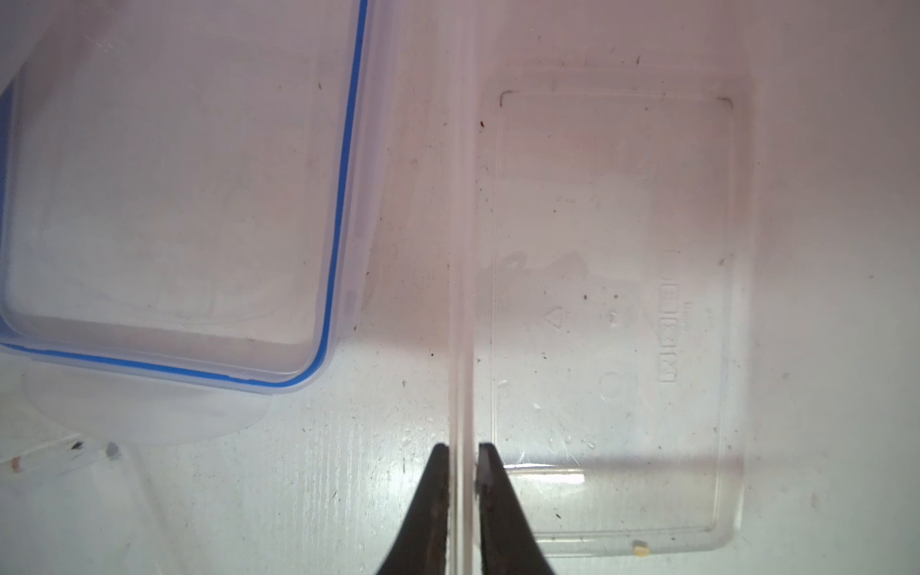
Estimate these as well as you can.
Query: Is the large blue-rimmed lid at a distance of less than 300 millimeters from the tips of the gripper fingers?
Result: Yes.
